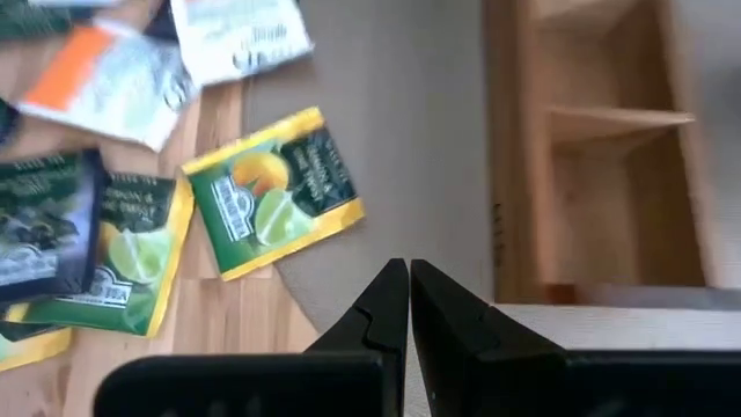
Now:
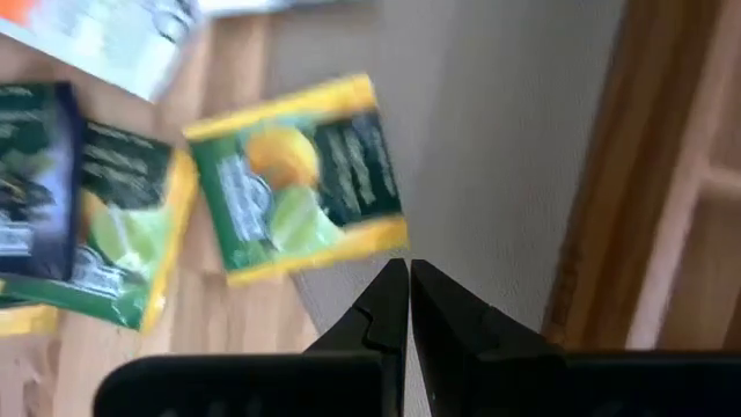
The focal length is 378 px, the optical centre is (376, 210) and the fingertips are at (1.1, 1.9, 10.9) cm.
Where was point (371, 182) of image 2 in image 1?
[330, 177]
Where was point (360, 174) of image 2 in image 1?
[321, 173]
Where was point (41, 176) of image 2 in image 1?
[68, 214]
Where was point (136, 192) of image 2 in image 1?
[144, 218]
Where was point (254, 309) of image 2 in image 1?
[247, 304]
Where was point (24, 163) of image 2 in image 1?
[56, 207]
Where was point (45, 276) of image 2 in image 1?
[66, 291]
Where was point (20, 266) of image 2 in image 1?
[45, 288]
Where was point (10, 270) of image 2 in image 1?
[37, 292]
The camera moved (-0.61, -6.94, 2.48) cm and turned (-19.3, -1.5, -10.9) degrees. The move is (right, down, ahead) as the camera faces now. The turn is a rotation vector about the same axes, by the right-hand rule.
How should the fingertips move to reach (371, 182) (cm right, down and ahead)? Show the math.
Same point in image 1: (330, 177)
Lens distortion: small
With the camera's turn undone = (330, 177) rotated by (19.3, 1.5, 10.9) degrees = (357, 32)
Parallax in y = 32 - 182 = -150 px
Pixels from centre = 32 - 210 = -178 px
Depth = (focal length * move down - pixels from centre * move ahead) / parallax = (378 * (-6.94) - (-178) * 2.48) / (-150) = (-2623.32 - (-441.44)) / (-150) = -2181.88 / (-150) = 14.5 cm
Right of the camera = (x - centre x) * depth / focal length = (371 - 376) * 14.5 / 378 = -0.2 cm
Down from the camera = (y - centre y) * depth / focal length = (182 - 210) * 14.5 / 378 = -1.1 cm
From the fingertips = (right, down, depth) - fingertips = (-0.2, -1.1, 14.5) - (1.1, 1.9, 10.9) = (-1.3, -3.0, 3.6) cm
If I closed now, would that point be between the fingertips? no
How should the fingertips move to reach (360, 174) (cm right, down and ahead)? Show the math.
Same point in image 1: (321, 173)
Lens distortion: small
With the camera's turn undone = (321, 173) rotated by (19.3, 1.5, 10.9) degrees = (348, 26)
Parallax in y = 26 - 174 = -148 px
Pixels from centre = 26 - 210 = -184 px
Depth = (focal length * move down - pixels from centre * move ahead) / parallax = (378 * (-6.94) - (-184) * 2.48) / (-148) = (-2623.32 - (-456.32)) / (-148) = -2167 / (-148) = 14.6 cm
Right of the camera = (x - centre x) * depth / focal length = (360 - 376) * 14.6 / 378 = -0.6 cm
Down from the camera = (y - centre y) * depth / focal length = (174 - 210) * 14.6 / 378 = -1.4 cm
From the fingertips = (right, down, depth) - fingertips = (-0.6, -1.4, 14.6) - (1.1, 1.9, 10.9) = (-1.7, -3.3, 3.7) cm
If I closed now, would that point be between the fingertips? no
